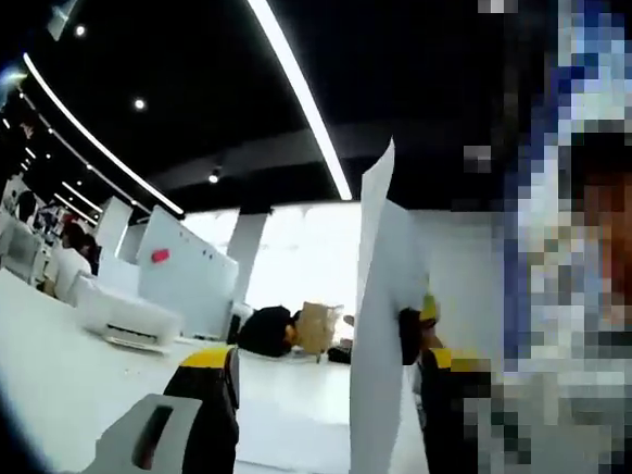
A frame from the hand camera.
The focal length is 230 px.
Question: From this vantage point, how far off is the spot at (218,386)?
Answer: 0.066 m

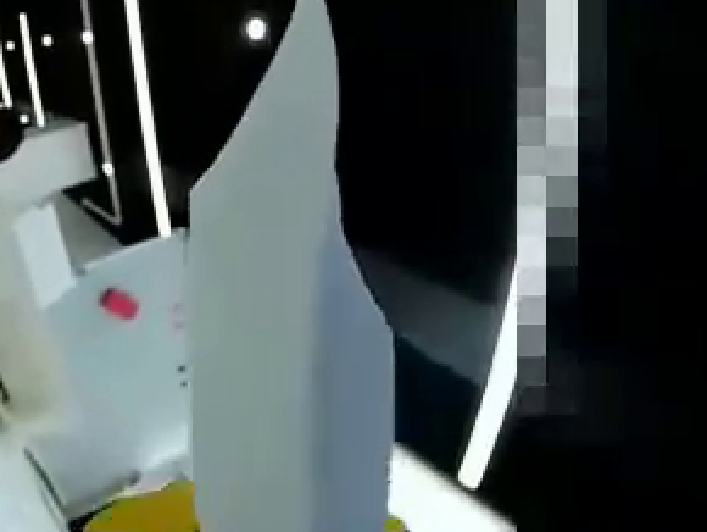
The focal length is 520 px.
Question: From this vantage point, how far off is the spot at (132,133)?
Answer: 4.456 m

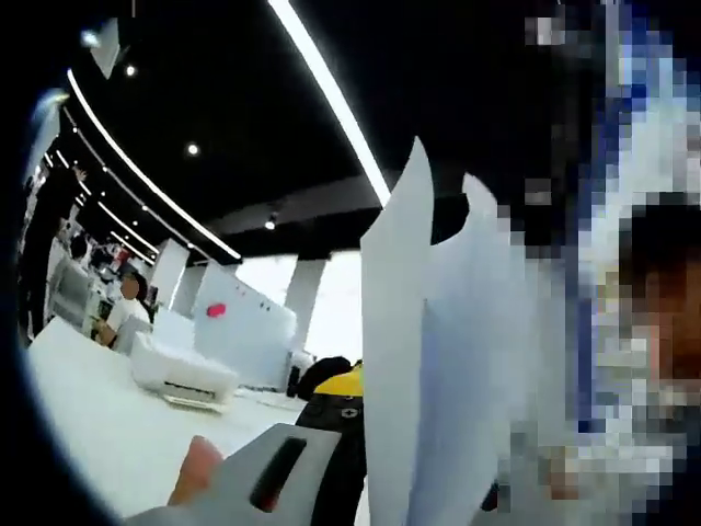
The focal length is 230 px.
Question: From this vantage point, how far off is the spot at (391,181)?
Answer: 2.311 m

